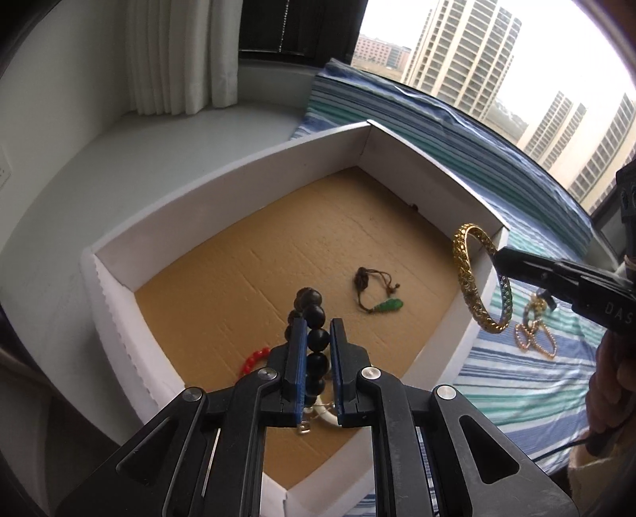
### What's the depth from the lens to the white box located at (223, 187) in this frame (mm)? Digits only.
262

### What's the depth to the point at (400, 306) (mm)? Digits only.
302

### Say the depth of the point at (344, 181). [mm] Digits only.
423

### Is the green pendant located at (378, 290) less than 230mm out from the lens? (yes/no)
No.

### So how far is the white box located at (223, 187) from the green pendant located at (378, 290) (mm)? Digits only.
233

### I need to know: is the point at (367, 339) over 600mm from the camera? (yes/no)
No.

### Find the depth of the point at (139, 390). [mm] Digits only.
121

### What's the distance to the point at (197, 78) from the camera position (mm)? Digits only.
439

